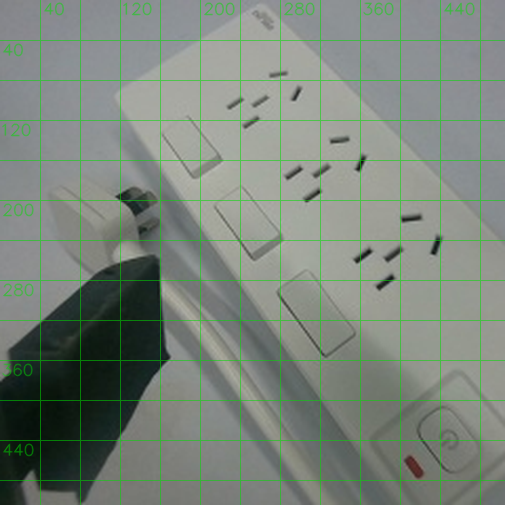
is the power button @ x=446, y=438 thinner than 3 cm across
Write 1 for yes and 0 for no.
1
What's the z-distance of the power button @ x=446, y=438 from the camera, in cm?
14.1 cm
